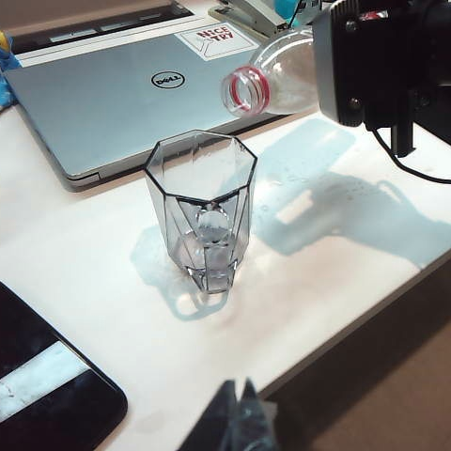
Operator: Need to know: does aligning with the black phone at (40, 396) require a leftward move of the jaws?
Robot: yes
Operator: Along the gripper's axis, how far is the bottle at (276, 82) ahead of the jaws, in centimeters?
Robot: around 24.8 cm
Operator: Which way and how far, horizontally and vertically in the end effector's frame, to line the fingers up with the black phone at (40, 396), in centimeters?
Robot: left by 14.8 cm and down by 15.4 cm
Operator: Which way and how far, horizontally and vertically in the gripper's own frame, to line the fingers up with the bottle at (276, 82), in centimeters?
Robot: right by 0.5 cm and up by 2.3 cm
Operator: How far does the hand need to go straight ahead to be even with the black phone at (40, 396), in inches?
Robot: around 4.9 in
